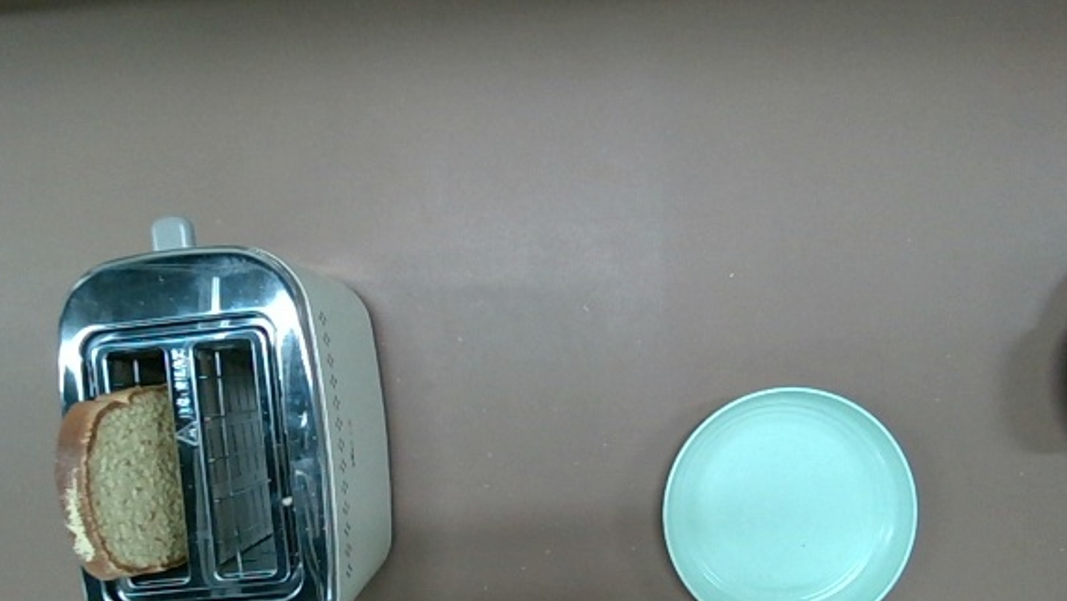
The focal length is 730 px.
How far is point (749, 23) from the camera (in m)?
0.582
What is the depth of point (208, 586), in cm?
42.2
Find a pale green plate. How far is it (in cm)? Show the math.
Location: (790, 513)
Edges: (661, 513), (918, 513)
Apparent size = 918 − 661 = 257 px
True size ≈ 20.2 cm
Distance = focal length × true size / apparent size = 730 × 20.2 / 257 = 57.4 cm
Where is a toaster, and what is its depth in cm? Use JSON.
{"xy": [334, 439], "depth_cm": 43.5}
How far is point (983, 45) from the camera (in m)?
0.577
